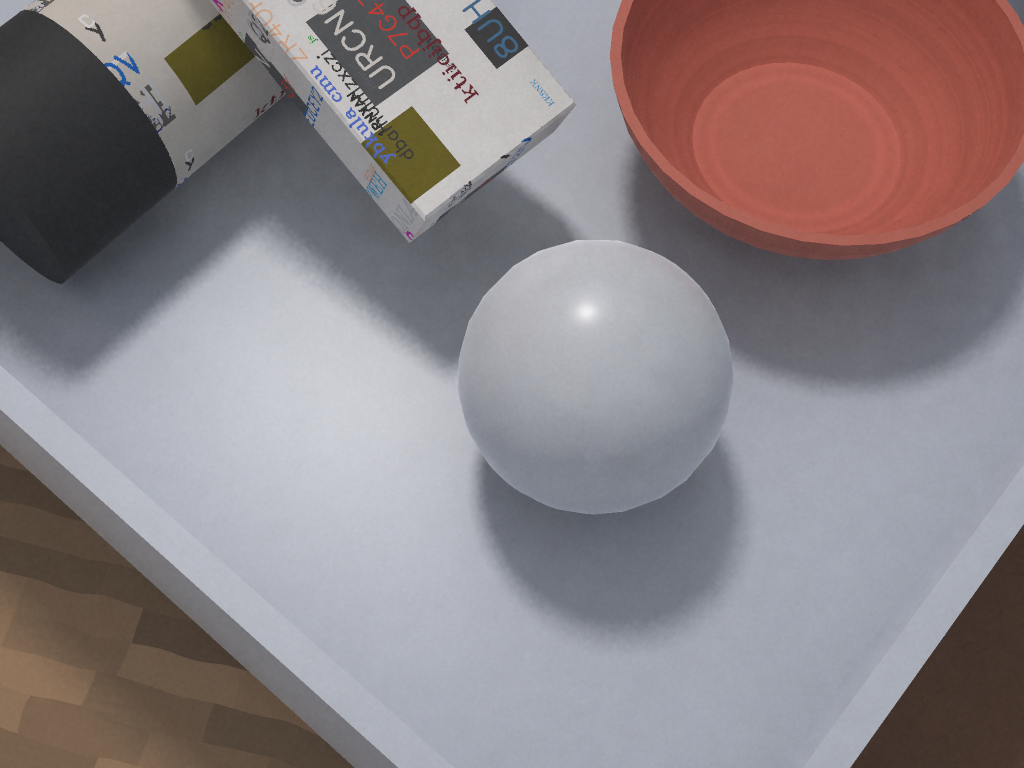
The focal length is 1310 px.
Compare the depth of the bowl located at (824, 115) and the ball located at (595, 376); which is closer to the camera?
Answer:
the ball
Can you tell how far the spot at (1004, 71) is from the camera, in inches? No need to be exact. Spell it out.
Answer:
fourteen inches
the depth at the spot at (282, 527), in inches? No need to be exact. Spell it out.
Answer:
thirteen inches
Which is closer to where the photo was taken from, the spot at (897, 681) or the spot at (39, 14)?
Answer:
the spot at (897, 681)
